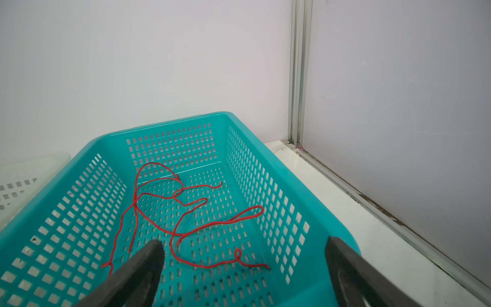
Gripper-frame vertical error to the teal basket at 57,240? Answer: down 2.6 inches
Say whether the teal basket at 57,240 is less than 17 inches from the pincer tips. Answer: yes
